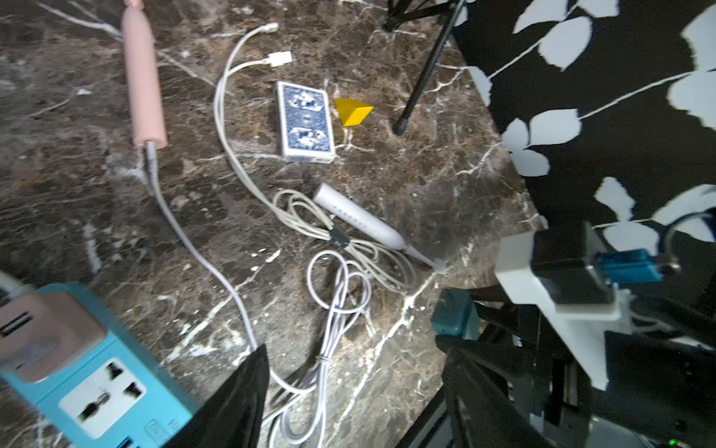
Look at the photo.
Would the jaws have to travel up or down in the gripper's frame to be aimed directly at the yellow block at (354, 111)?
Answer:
Up.
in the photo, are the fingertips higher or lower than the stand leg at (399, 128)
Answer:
Lower.
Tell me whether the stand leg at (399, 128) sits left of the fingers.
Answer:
Nope
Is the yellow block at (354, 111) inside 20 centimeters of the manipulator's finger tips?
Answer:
Nope
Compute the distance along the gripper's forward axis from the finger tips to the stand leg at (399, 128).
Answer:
Approx. 350 millimeters.
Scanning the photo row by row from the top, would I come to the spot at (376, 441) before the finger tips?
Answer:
Nope.
